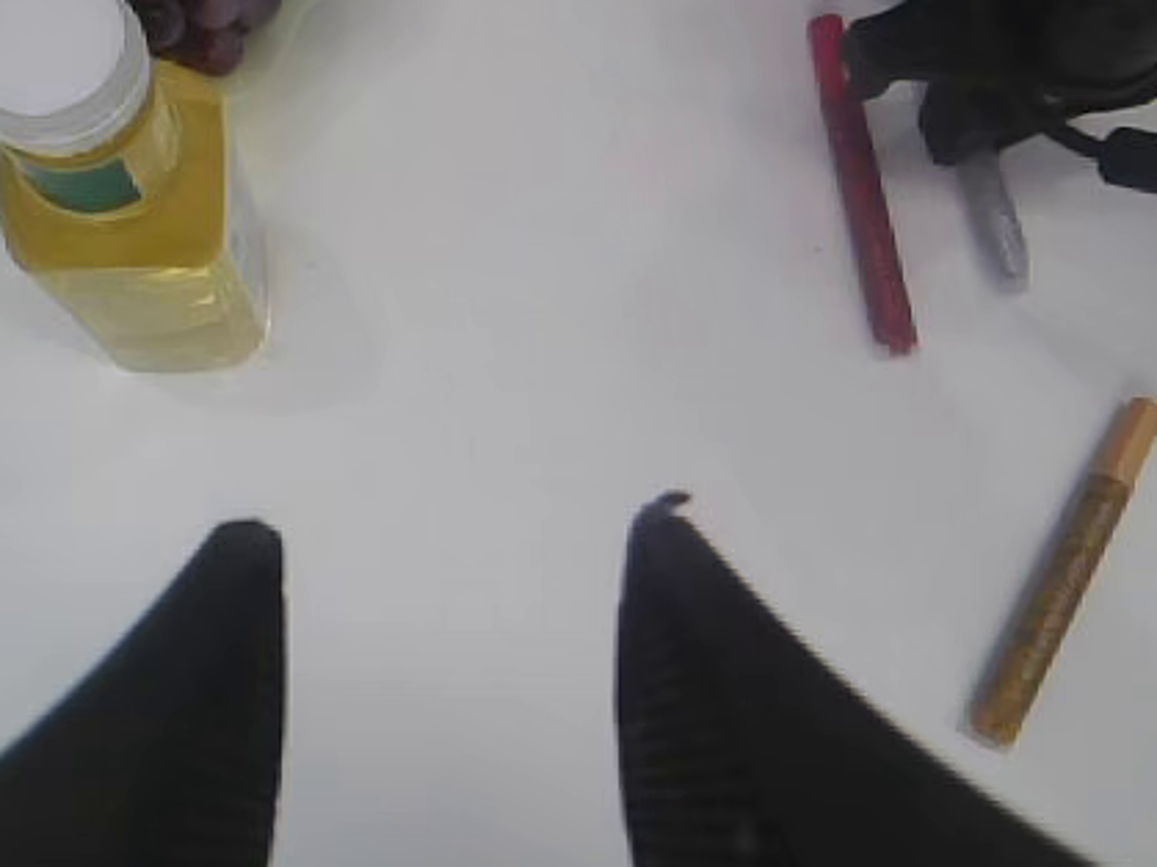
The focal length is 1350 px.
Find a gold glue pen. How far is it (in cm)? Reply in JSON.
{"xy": [1067, 567], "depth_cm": 44.8}
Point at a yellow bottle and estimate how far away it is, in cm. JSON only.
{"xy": [109, 180], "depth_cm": 32.1}
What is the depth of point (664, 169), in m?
0.496
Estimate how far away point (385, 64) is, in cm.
50.7
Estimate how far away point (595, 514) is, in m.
0.459
